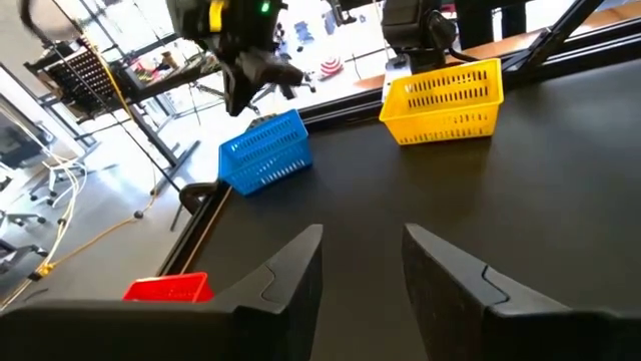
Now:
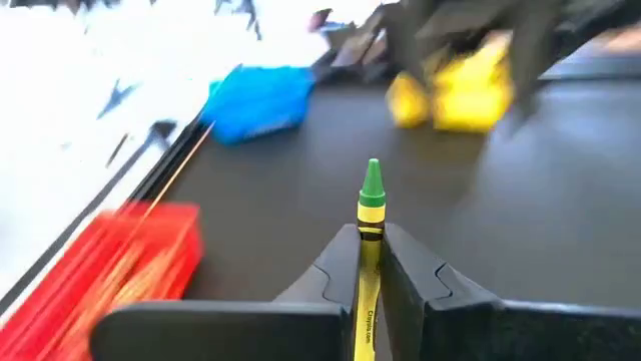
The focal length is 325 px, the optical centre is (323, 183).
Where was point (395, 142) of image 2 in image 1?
[400, 165]
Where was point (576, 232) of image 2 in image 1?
[599, 228]
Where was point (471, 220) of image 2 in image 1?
[480, 232]
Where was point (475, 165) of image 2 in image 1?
[481, 174]
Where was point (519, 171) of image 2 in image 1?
[529, 172]
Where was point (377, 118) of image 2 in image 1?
[380, 145]
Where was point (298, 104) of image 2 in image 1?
[301, 147]
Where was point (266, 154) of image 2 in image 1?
[281, 200]
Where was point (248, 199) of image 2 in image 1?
[266, 245]
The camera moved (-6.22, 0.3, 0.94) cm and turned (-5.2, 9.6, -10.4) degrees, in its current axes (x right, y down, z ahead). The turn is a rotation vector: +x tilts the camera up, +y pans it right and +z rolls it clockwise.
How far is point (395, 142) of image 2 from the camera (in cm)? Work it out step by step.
In image 1: (400, 165)
Lens distortion: small
Without the rotation = (400, 165) rotated by (5.2, -9.6, 10.4) degrees = (349, 145)
Disparity in x = 349 − 395 = -46 px
Pixels from centre = 349 − 323 = 26 px
Depth = (focal length × move right − pixels from centre × move ahead) / disparity = (325 × (-6.22) − 26 × 0.94) / (-46) = (-2021.5 − 24.44) / (-46) = -2045.94 / (-46) = 44.5 cm
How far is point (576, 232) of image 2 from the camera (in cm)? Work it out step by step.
In image 1: (599, 228)
Lens distortion: small
Without the rotation = (599, 228) rotated by (5.2, -9.6, 10.4) degrees = (506, 233)
Disparity in x = 506 − 576 = -70 px
Pixels from centre = 506 − 323 = 183 px
Depth = (focal length × move right − pixels from centre × move ahead) / disparity = (325 × (-6.22) − 183 × 0.94) / (-70) = (-2021.5 − 172.02) / (-70) = -2193.52 / (-70) = 31.3 cm
